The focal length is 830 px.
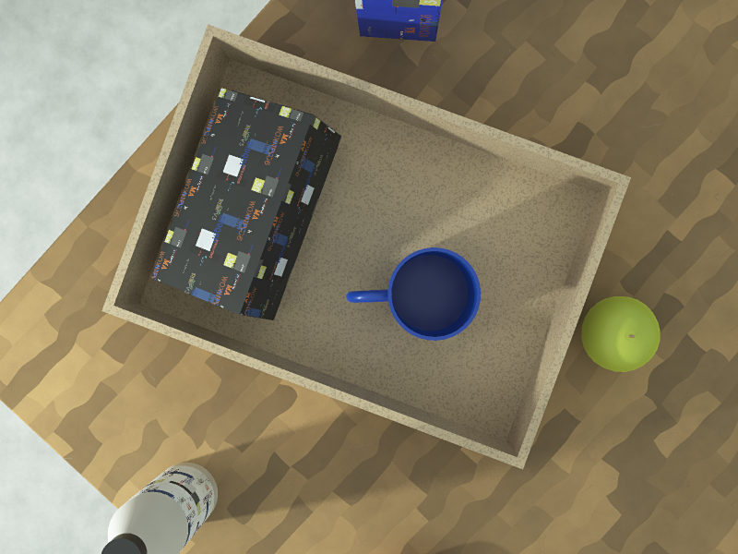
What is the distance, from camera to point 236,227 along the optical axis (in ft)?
2.273

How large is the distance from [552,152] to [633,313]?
0.154m

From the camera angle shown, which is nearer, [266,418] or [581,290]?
[581,290]

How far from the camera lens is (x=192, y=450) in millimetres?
776

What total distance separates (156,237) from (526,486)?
0.409 m

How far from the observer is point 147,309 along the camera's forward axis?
2.472 feet

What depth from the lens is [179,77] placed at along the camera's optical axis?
4.988 feet

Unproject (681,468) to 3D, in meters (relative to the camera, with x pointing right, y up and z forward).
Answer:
(0.288, -0.176, 0.762)

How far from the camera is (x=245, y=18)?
1.518 meters

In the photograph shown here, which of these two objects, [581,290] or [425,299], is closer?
[581,290]

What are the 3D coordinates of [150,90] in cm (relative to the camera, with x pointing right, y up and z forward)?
(-40.1, 34.4, 152.2)

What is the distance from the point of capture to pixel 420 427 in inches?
27.35

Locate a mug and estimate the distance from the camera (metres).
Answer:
(429,294), 0.763 metres

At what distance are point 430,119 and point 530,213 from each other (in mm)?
133

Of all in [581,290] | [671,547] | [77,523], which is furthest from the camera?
[77,523]

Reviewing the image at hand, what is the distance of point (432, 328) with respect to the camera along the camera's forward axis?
2.503 ft

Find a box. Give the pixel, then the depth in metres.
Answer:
(247, 204), 0.692 metres

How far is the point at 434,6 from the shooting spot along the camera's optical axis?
67.4 cm
